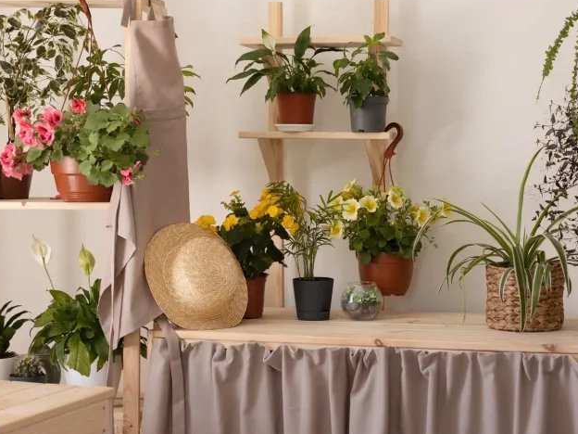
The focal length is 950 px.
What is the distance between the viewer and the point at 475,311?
304 cm

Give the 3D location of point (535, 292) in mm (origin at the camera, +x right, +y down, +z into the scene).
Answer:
(633, 193, 2423)

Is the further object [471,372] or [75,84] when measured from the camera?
[75,84]

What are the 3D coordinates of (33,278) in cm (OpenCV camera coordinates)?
(-93, 22, 343)

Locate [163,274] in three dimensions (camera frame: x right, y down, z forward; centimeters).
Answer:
(-34, 16, 256)

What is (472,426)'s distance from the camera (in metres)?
2.34

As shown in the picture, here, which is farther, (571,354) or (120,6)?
(120,6)

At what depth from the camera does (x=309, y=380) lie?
2.42 meters

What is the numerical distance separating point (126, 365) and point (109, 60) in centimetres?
119

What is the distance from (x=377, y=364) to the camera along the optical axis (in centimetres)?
239

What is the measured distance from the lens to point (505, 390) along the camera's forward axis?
233 cm

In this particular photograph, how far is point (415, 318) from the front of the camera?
2791mm

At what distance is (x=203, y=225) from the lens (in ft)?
9.07

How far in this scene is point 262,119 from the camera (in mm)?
3198

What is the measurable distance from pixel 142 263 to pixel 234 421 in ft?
1.61

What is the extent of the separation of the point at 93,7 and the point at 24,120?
0.74m

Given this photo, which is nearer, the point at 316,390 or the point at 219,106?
the point at 316,390

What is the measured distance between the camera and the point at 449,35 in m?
3.04

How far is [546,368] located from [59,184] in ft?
4.48

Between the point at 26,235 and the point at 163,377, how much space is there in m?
1.16

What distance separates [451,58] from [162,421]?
146 centimetres
